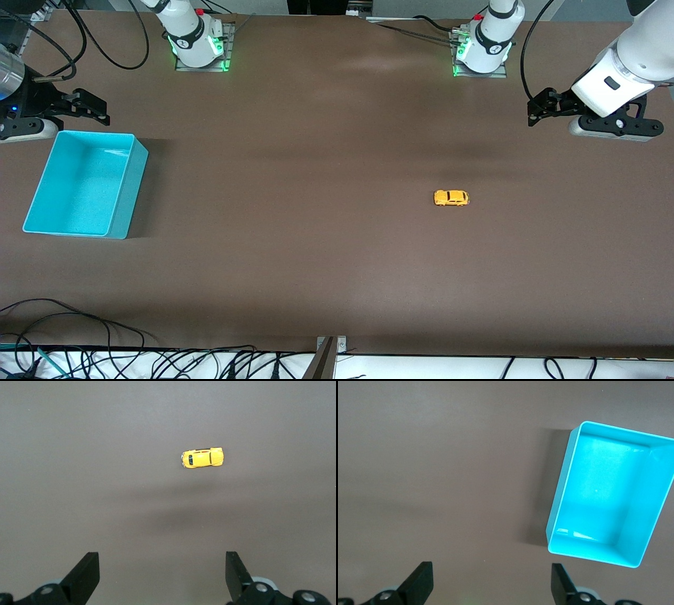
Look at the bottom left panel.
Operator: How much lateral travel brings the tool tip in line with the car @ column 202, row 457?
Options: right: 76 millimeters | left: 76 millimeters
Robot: right: 76 millimeters
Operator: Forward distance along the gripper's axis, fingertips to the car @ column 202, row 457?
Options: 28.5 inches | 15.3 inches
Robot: 15.3 inches
